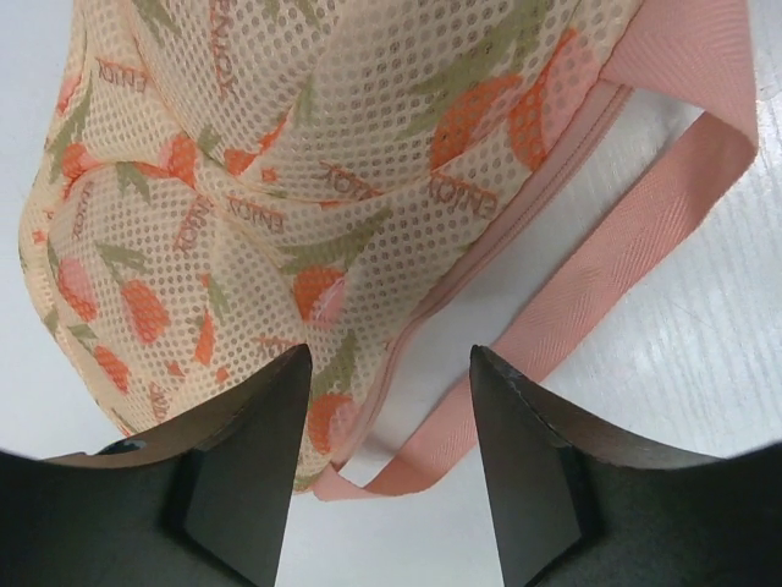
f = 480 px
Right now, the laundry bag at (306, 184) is 57 millimeters from the gripper tips.
